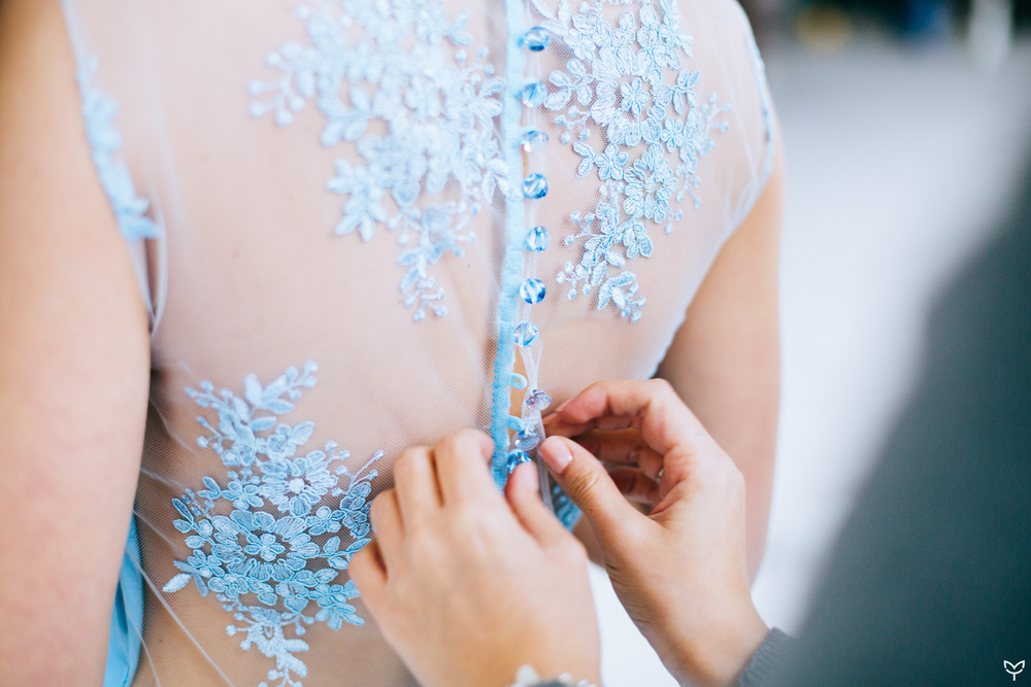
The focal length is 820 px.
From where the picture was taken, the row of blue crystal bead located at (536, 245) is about 45.5 cm away.
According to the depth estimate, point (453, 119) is 42.1 cm from the camera.
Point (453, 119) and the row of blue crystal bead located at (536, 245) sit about 8.2 cm from each other.
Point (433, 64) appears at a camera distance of 41.2 cm.
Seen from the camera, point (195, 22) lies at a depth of 37.0 cm.
